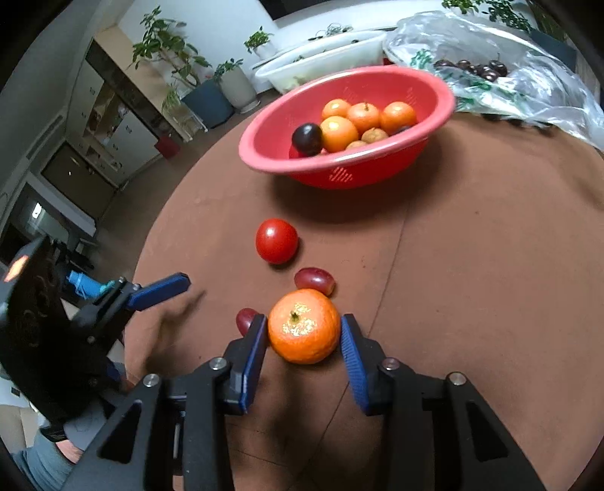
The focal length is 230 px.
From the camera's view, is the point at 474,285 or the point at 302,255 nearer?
the point at 474,285

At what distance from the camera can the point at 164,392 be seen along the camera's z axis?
61mm

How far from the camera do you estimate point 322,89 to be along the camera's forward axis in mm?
213

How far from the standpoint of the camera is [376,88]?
190 mm

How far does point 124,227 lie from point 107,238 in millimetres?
686

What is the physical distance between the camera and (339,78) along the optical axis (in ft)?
0.66

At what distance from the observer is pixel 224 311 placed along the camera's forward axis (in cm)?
17.3

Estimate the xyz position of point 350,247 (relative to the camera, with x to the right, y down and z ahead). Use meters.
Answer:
(0.031, -0.009, 0.153)

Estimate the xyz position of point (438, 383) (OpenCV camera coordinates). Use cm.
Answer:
(4.9, 4.5, 6.6)

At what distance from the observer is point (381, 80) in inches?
7.04

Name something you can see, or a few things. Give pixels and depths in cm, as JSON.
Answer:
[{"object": "tangerine", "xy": [304, 325], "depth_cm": 10.7}, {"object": "red bowl", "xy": [264, 132], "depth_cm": 20.2}]

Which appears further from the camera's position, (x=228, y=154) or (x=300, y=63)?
(x=228, y=154)

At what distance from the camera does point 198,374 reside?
0.221 feet

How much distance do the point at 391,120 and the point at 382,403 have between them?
20.3 cm

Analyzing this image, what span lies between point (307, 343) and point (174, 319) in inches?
6.21

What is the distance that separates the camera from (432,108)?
0.14 meters

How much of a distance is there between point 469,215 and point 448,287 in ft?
0.18
